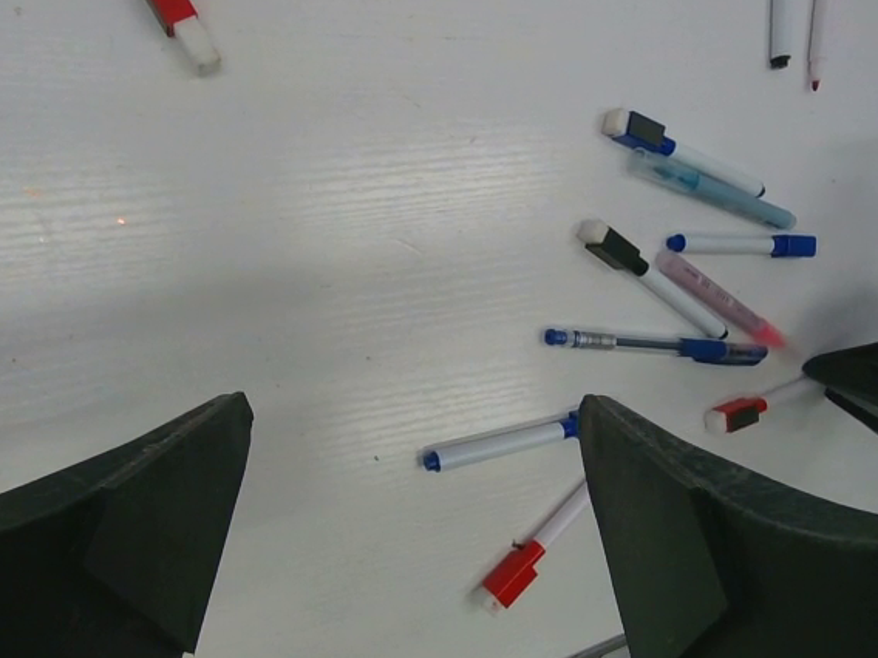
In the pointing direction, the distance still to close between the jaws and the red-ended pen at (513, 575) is 1.3 centimetres.
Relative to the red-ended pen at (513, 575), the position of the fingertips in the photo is higher.
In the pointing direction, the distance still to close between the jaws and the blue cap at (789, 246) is 17.4 centimetres.
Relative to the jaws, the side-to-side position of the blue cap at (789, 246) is 20.7 centimetres to the right.
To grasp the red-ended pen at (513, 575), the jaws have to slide right.
